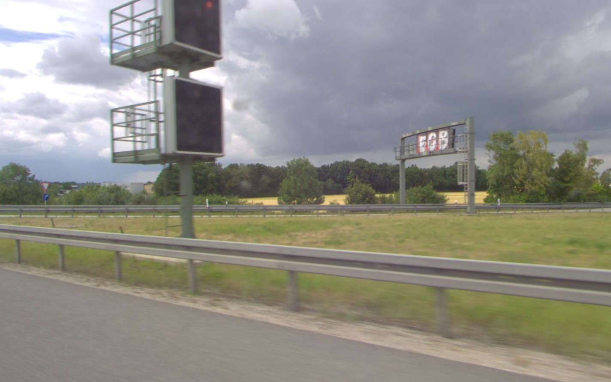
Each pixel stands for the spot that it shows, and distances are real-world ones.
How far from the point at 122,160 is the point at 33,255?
3.10 metres

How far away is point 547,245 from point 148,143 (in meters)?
11.8

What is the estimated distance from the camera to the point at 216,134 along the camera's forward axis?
10.2m

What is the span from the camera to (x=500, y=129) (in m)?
55.2

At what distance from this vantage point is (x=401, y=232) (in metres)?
17.1

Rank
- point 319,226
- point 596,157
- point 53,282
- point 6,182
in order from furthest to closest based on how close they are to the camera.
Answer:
point 596,157 > point 6,182 > point 319,226 > point 53,282

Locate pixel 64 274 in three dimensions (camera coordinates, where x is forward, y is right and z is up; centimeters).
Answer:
(862, -462, -155)

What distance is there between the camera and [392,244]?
1333cm

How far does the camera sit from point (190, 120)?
380 inches

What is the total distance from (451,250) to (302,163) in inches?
1387

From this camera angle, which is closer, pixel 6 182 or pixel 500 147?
pixel 6 182

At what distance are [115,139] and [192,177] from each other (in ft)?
7.29

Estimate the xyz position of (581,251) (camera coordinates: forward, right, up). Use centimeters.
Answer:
(1074, 742, -157)

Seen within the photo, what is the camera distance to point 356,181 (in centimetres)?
4467

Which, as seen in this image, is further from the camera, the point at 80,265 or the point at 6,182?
the point at 6,182

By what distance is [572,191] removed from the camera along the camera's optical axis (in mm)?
53164

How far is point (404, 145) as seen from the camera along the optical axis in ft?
136

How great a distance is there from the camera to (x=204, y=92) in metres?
9.96

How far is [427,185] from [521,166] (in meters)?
16.8

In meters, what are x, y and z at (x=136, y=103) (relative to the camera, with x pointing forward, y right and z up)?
(9.85, -3.76, 1.88)

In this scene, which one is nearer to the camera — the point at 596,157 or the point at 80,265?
the point at 80,265

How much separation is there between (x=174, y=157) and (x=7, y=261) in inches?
181

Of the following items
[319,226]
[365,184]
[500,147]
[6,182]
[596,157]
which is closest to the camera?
[319,226]
